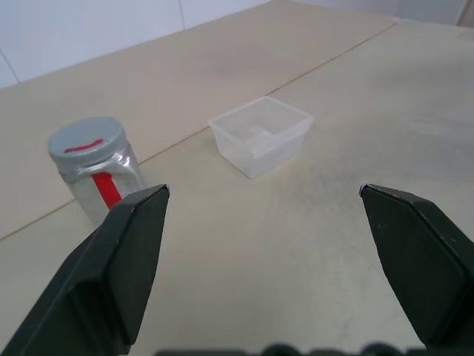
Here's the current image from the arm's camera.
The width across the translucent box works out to 104 mm.
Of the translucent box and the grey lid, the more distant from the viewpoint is the translucent box.
